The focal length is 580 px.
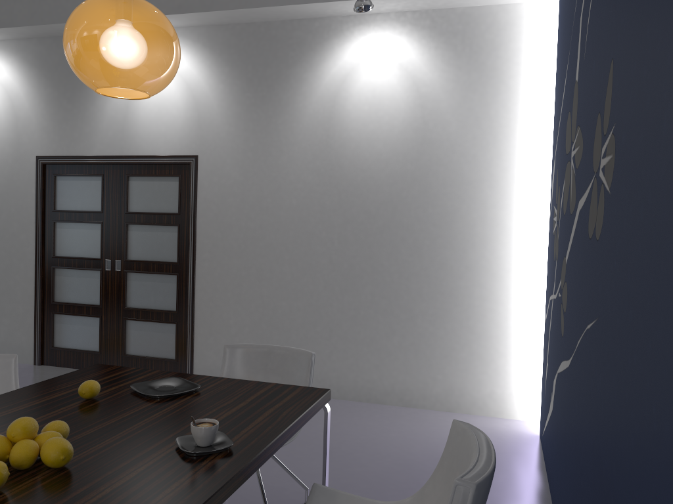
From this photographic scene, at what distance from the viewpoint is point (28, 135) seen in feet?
18.7

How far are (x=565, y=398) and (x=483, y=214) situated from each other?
2069 mm

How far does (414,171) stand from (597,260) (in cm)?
279

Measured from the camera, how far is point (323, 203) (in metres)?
4.90

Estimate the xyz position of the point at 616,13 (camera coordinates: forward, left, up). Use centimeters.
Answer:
(182, -88, 75)

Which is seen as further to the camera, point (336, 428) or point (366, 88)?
point (366, 88)

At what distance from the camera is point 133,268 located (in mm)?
5452

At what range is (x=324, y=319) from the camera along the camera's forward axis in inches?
194

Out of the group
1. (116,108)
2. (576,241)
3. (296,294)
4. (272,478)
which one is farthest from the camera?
(116,108)

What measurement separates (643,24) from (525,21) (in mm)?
3272

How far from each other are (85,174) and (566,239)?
445 centimetres

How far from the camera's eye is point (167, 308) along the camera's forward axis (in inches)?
212

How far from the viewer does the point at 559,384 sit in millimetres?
3006

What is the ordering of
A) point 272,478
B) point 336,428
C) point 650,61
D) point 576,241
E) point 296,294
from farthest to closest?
point 296,294 > point 336,428 > point 272,478 > point 576,241 > point 650,61

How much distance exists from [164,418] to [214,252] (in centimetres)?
332

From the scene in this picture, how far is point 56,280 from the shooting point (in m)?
5.72

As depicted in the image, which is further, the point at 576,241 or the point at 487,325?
the point at 487,325

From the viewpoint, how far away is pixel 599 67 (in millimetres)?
2112

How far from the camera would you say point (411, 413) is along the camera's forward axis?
4.61 m

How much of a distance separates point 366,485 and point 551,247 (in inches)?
76.5

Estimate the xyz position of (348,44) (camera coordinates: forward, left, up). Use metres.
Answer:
(4.80, -0.10, 1.71)

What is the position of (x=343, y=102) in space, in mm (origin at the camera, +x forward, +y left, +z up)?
(4827, -57, 1238)

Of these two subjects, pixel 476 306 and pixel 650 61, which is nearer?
pixel 650 61
